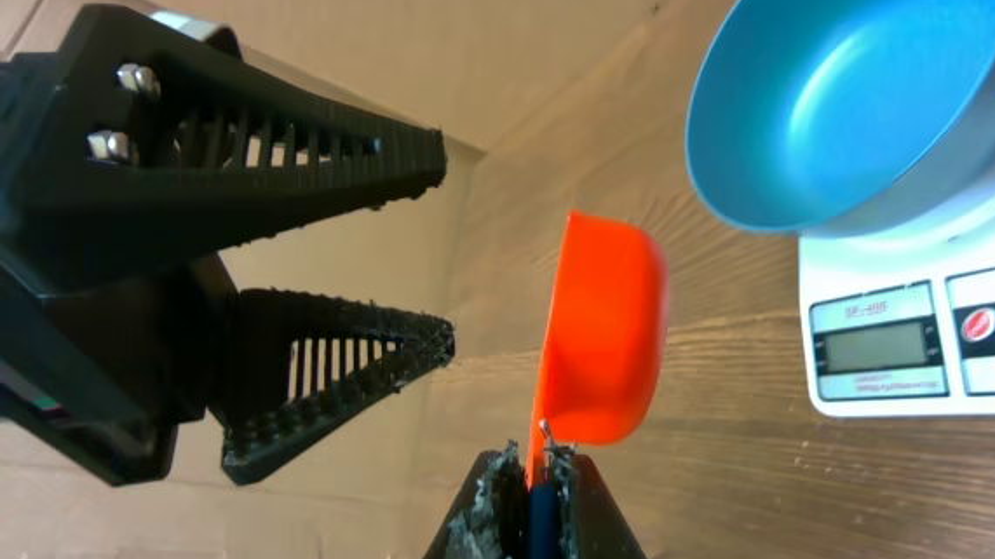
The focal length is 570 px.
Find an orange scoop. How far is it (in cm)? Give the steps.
Location: (605, 330)
Edges: (543, 346), (658, 366)
Apparent span = sqrt((658 - 543)^2 + (366 - 346)^2) = 117 px
True span: about 2.7 cm
Distance = focal length * true span / apparent span = 570 * 2.7 / 117 = 13.2 cm
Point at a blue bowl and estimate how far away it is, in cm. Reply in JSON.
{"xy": [858, 49], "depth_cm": 31.7}
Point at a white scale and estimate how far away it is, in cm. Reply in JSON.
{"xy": [959, 303], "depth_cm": 25.9}
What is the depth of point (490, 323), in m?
0.773
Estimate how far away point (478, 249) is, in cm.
89.3
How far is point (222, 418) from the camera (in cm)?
17.2
